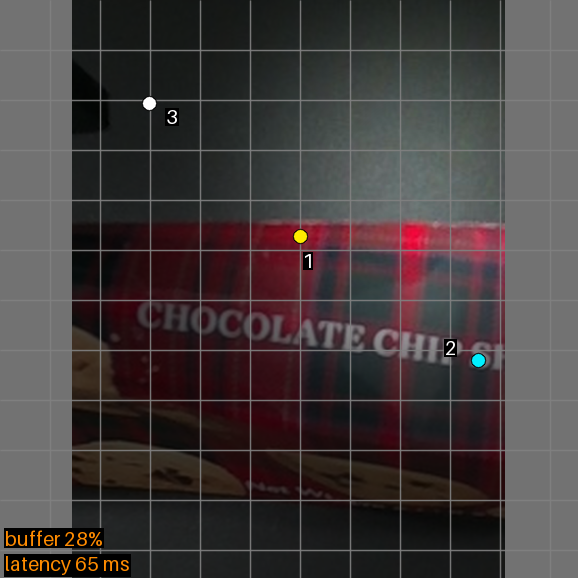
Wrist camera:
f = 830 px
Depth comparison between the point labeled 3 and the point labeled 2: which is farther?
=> The point labeled 3.
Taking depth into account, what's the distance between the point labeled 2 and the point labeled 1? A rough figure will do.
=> Roughly 4 centimetres.
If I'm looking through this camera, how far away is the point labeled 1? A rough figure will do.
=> Roughly 14 centimetres.
